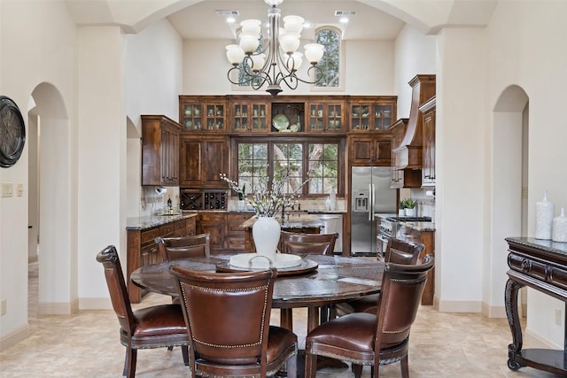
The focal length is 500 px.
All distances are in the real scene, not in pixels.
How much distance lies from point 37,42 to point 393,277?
12.2 ft

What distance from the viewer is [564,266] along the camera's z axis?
9.58 ft

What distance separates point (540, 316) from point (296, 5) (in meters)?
5.95

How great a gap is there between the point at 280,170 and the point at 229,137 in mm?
1180

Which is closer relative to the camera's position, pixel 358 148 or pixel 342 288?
pixel 342 288

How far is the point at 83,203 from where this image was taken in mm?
5336

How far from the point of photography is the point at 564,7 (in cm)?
370

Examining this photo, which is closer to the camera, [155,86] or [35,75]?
[35,75]

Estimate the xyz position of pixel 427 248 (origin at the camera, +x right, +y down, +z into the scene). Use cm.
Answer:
(159, 66, 557)

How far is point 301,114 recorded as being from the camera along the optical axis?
9.90 m

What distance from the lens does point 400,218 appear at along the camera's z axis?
703cm

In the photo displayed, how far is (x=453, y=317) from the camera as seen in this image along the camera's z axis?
507 cm

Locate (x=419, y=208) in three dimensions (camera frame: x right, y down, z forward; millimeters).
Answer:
(2083, 299, 7719)

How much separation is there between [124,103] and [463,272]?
4.05 m

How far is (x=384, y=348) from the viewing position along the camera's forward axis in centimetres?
279

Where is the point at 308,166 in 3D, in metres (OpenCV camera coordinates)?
(0.50, -0.44, 9.95)

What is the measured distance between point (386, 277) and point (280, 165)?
7363mm

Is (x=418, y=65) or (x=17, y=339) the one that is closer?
(x=17, y=339)

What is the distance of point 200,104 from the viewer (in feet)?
31.7

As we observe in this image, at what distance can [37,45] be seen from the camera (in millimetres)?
4441

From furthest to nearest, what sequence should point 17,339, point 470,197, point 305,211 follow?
point 305,211, point 470,197, point 17,339

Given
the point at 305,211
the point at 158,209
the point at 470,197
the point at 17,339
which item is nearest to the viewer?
the point at 17,339

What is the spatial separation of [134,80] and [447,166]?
4225 millimetres
